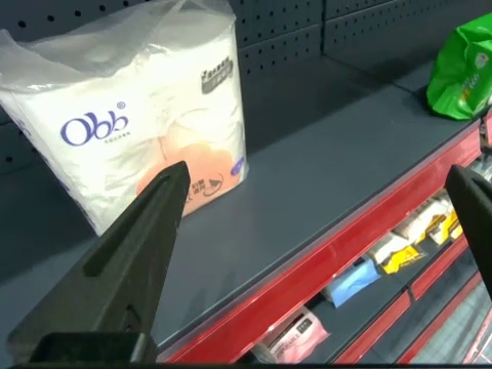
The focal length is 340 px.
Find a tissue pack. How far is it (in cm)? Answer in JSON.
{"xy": [121, 113], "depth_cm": 23.1}
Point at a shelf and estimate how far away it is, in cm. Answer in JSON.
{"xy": [316, 175], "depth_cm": 36.8}
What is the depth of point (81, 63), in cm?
21.0
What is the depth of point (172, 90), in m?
0.250
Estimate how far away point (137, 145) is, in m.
0.253
